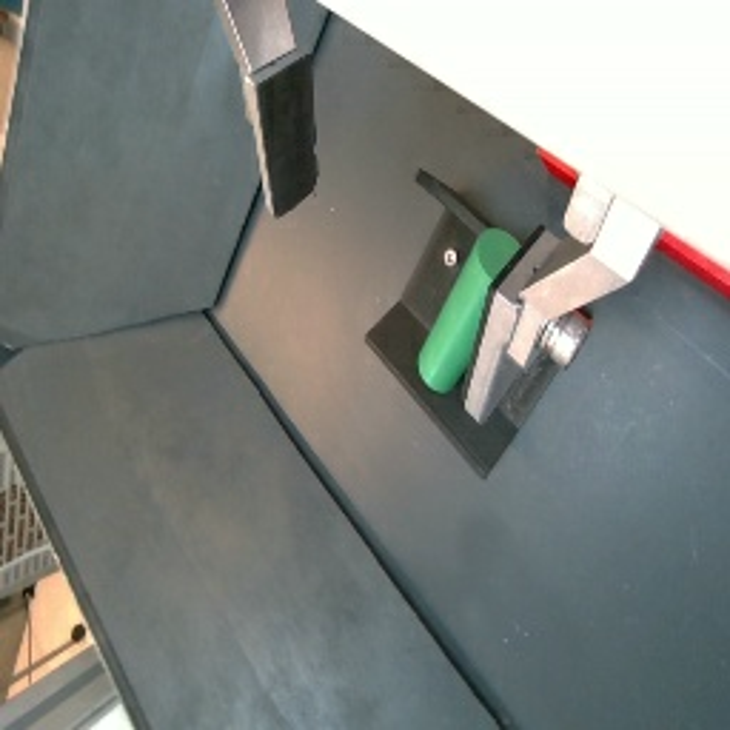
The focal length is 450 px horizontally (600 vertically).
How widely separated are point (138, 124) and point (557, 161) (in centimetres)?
35.1

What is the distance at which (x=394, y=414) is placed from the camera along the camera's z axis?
0.380m

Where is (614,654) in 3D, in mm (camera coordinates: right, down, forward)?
(180, 152, 307)

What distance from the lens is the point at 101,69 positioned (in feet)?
1.238

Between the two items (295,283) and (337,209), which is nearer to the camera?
(337,209)

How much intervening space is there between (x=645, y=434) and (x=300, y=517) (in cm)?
27.4

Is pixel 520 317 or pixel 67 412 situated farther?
pixel 67 412

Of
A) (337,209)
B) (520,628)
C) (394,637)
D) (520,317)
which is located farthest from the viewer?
(337,209)

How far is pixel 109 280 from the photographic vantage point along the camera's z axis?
453 millimetres

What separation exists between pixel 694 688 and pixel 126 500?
0.451 m

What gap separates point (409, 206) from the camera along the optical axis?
0.360 m

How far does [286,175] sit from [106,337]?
0.406 meters

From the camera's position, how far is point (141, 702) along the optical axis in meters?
0.349

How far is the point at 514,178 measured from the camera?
31.8 centimetres

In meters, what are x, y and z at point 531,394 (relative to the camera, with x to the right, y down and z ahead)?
(0.125, 0.016, 0.317)

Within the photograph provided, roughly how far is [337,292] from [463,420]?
14.6cm

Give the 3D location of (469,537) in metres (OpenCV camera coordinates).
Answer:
(0.090, 0.104, 0.355)

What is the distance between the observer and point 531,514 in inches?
12.94

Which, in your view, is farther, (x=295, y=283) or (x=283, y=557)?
(x=295, y=283)

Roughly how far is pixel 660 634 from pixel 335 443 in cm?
26.5

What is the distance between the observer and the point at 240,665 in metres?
0.358

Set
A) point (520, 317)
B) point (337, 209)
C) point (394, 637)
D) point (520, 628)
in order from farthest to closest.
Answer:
point (337, 209), point (394, 637), point (520, 628), point (520, 317)

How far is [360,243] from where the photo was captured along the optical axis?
0.385 metres
